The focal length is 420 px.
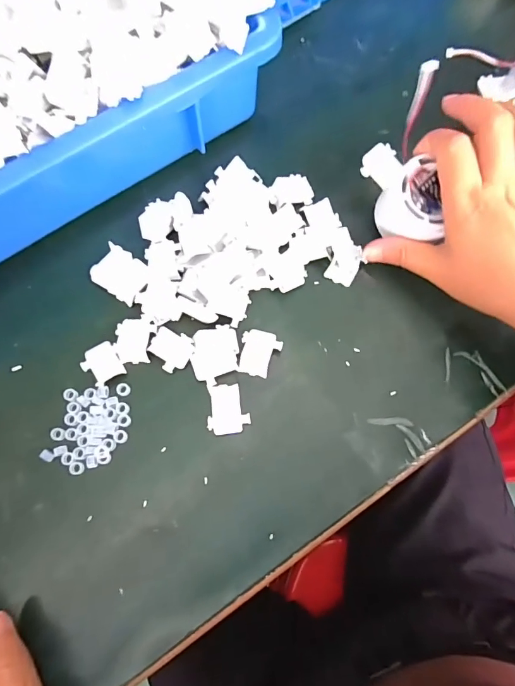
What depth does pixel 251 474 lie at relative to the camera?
287mm

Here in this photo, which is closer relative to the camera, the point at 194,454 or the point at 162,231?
the point at 194,454

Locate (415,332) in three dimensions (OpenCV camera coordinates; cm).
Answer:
(12.0, -0.8, 31.6)

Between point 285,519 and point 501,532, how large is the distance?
0.928 ft

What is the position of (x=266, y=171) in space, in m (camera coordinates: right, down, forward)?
(0.008, -0.146, 0.357)

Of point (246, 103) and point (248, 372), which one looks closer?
point (248, 372)

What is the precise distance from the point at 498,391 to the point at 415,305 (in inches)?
3.39

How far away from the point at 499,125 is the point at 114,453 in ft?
1.08

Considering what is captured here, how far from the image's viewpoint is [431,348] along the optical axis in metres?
0.31

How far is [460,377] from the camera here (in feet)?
1.00

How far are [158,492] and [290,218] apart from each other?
0.23m

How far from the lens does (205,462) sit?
0.29m

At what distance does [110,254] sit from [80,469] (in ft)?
0.54

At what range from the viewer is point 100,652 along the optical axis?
257mm

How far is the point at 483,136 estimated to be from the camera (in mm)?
262

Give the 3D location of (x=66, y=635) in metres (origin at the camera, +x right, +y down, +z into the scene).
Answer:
(-0.123, 0.188, 0.264)

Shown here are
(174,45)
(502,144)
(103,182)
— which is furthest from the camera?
(103,182)

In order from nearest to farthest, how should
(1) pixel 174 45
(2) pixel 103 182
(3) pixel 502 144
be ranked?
(3) pixel 502 144 < (1) pixel 174 45 < (2) pixel 103 182

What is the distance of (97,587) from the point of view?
27.0 cm

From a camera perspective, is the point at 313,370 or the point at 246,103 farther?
the point at 246,103

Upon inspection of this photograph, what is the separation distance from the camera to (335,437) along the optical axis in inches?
11.54

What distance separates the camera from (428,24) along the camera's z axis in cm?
43.6

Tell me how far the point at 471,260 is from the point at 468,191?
0.144 feet
